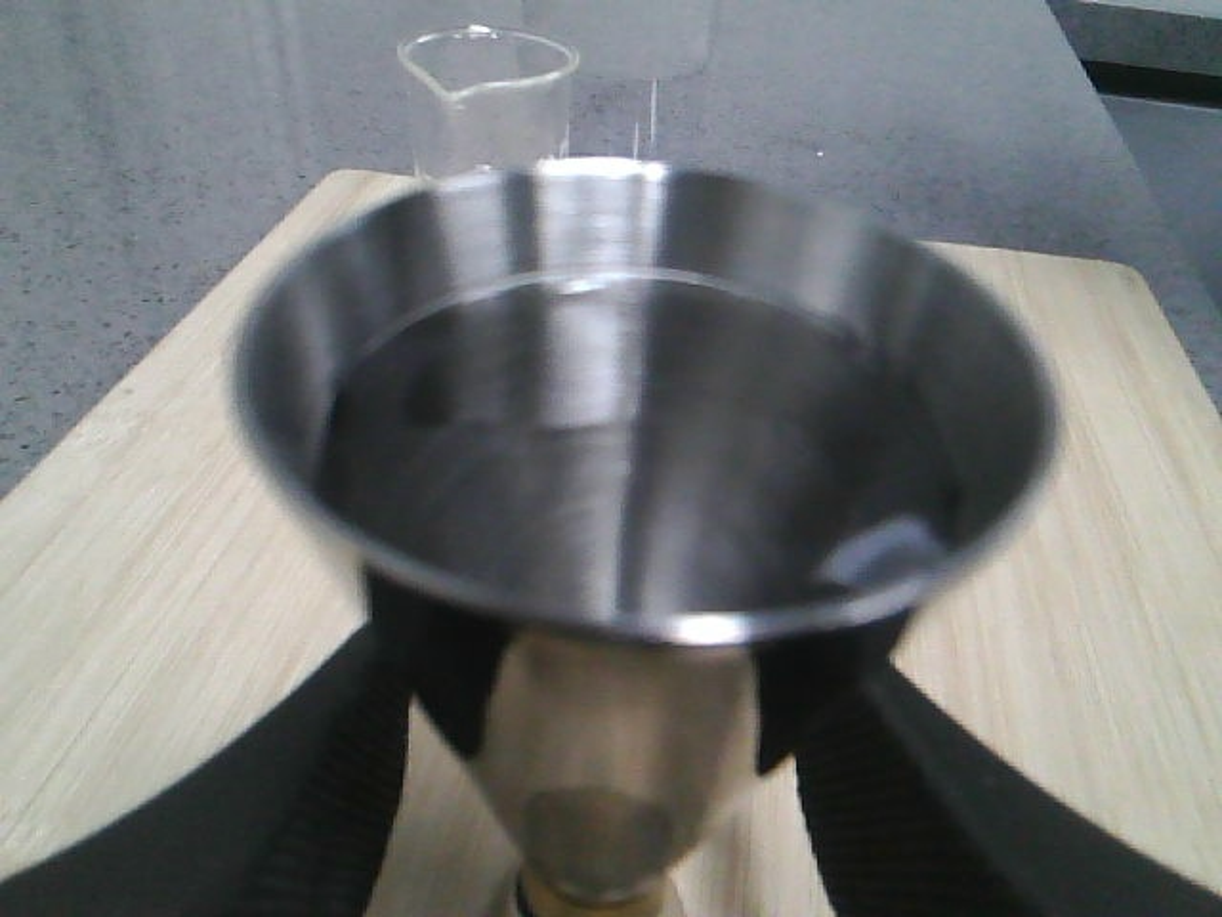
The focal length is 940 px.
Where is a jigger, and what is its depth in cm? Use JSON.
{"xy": [642, 438], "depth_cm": 8.7}
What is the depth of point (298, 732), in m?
0.085
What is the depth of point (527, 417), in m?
0.085
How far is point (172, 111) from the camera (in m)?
0.422
